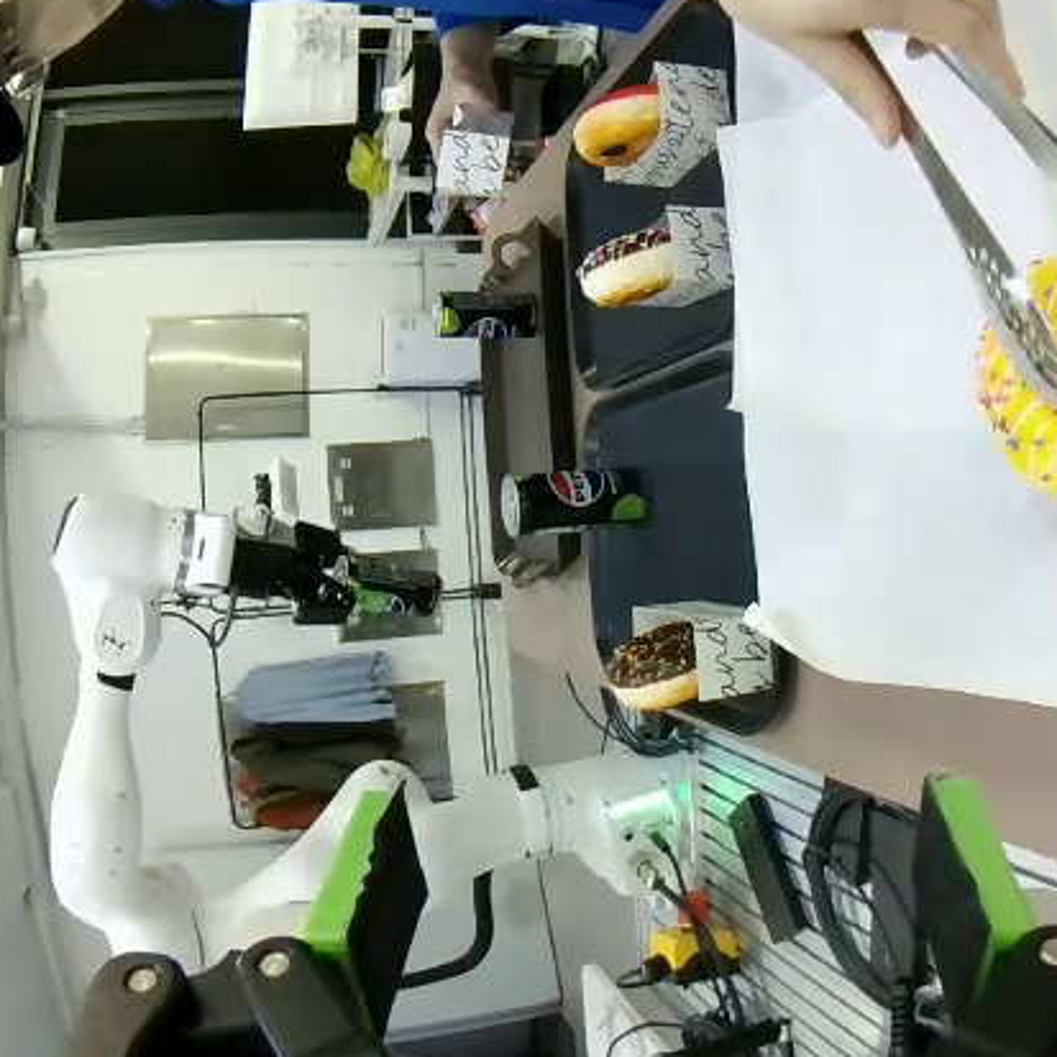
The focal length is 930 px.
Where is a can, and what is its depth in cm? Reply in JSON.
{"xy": [582, 500], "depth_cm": 70.1}
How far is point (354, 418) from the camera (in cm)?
321.6
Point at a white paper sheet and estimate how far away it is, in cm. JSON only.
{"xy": [912, 564], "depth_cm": 42.8}
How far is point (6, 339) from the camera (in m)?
2.827
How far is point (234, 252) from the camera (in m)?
3.085
